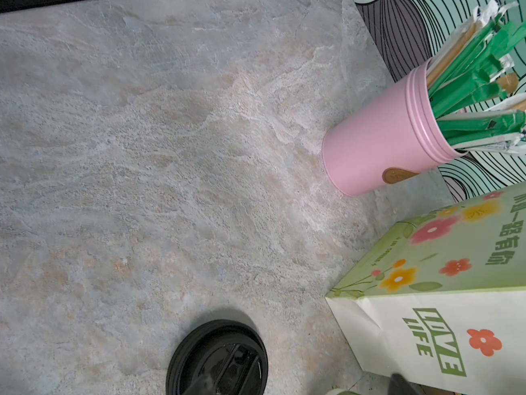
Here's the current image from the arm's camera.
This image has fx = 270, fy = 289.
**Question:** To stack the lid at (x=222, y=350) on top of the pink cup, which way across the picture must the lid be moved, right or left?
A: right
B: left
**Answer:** A

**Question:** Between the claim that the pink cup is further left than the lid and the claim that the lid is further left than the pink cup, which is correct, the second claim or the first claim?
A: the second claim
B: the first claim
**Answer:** A

